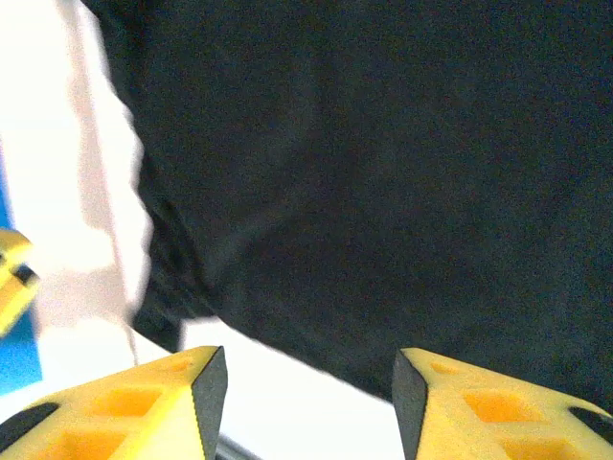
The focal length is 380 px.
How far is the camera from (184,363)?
8.1 centimetres

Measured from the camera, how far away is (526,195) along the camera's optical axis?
21.3 centimetres

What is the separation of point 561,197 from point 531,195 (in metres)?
0.015

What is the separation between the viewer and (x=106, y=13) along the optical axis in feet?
1.455

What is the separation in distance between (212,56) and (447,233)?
0.284m

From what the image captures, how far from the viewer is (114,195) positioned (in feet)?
2.030

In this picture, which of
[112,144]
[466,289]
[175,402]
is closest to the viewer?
[175,402]

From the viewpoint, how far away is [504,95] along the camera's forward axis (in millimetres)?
213

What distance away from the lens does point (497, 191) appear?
0.732 feet

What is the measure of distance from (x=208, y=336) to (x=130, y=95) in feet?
1.025

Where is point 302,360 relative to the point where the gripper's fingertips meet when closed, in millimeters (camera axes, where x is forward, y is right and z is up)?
(275, -4, -95)

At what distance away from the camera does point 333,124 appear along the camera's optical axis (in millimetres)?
292

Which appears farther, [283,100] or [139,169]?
[139,169]

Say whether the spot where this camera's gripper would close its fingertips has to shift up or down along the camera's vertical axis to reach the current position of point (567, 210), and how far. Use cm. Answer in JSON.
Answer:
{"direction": "up", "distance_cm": 4.4}

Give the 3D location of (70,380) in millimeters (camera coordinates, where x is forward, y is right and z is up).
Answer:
(638, -402, -258)

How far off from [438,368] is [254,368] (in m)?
0.383

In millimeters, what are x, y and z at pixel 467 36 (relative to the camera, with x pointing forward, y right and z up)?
(221, 97, 114)

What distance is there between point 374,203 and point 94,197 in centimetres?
57.7

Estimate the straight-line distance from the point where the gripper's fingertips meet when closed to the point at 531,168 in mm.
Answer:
184

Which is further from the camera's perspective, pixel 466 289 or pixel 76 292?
pixel 76 292

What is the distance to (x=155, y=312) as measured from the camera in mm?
527

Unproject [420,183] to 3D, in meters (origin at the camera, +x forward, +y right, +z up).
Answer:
(0.253, 0.078, 0.031)

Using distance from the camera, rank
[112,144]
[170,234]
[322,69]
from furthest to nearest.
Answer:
[112,144] > [170,234] > [322,69]

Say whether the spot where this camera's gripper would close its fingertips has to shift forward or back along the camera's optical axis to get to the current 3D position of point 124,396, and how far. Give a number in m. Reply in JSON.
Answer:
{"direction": "back", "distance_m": 0.022}

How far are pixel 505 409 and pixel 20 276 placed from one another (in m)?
0.422

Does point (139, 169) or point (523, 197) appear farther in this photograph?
point (139, 169)

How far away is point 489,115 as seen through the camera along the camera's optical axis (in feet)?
0.722
